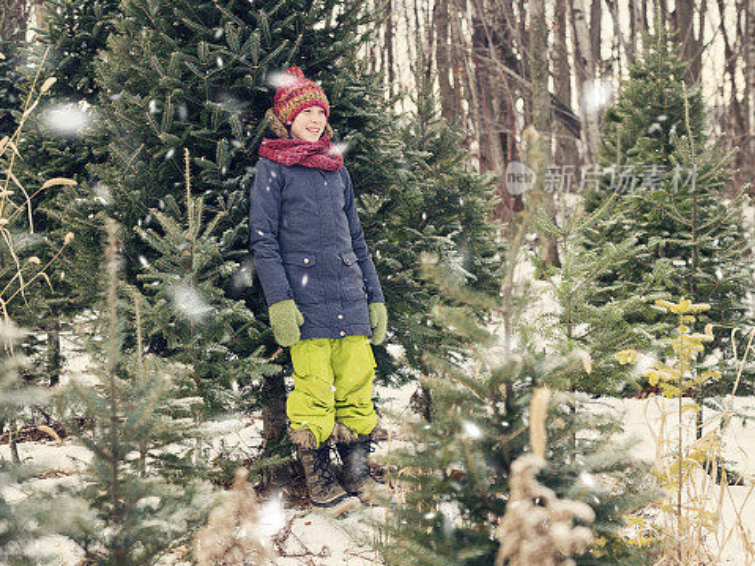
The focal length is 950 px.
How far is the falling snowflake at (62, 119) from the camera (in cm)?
621.1
